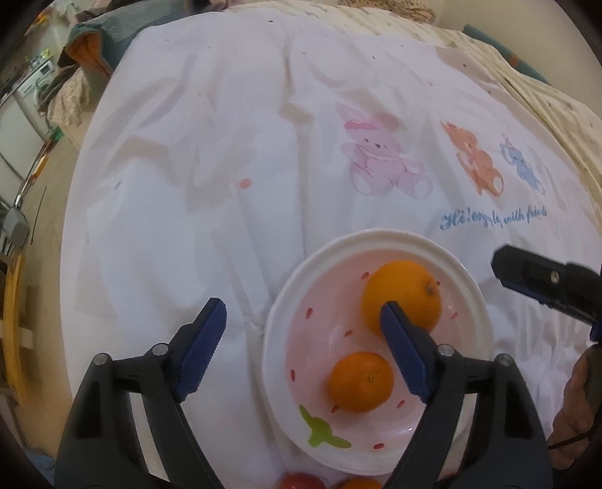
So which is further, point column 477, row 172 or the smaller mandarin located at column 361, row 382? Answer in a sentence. Given point column 477, row 172 and the smaller mandarin located at column 361, row 382, the farther one from the lens is point column 477, row 172.
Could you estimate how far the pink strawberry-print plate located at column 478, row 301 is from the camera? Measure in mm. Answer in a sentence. The camera sees the pink strawberry-print plate located at column 478, row 301 at a depth of 162 millimeters.
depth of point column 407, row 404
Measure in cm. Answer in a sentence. The camera sees point column 407, row 404 at a depth of 14 centimeters.
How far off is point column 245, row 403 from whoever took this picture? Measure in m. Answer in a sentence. Point column 245, row 403 lies at roughly 0.13 meters from the camera.
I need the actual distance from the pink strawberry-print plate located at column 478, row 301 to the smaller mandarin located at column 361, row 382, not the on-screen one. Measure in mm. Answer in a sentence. The distance from the pink strawberry-print plate located at column 478, row 301 to the smaller mandarin located at column 361, row 382 is 133 millimeters.
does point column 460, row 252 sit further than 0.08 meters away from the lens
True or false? True.
